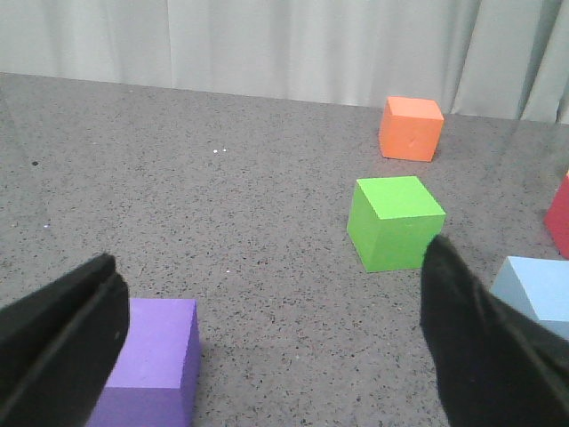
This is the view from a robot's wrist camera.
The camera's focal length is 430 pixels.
Question: If I drew a straight line from the surface at column 75, row 183 to the surface at column 435, row 170, how long would it be? Round it. Reply in plain English.
Answer: The Euclidean distance from the surface at column 75, row 183 to the surface at column 435, row 170 measures 17 inches.

Question: Estimate the true distance between the surface at column 464, row 389 and the surface at column 18, row 378. Round it. Reply in plain English.
Answer: The surface at column 18, row 378 lies at a distance from the surface at column 464, row 389 of about 3 inches.

Question: How far is the surface at column 464, row 389 from me, looking through this camera? Round it. Reply in plain English.
Answer: The distance between the lens and the surface at column 464, row 389 is 3 inches.

Question: Say the depth of the surface at column 429, row 149. Round it. Reply in plain English.
Answer: Measured from the camera, the surface at column 429, row 149 is 22 inches away.

Question: I'm trying to figure out if the surface at column 59, row 366 or the surface at column 435, row 170 is closer to the camera. Which? Reply in plain English.
Answer: Depth-wise, of the surface at column 59, row 366 and the surface at column 435, row 170, the nearer is the surface at column 59, row 366.

Question: Need depth of the surface at column 63, row 220 from the camera. Round it. Reply in plain English.
Answer: From where the picture was taken, the surface at column 63, row 220 is about 17 inches away.

Question: Estimate the true distance between the surface at column 63, row 220 and the surface at column 59, row 366. Round it. Reply in plain English.
Answer: The surface at column 63, row 220 and the surface at column 59, row 366 sit about 15 inches from each other.

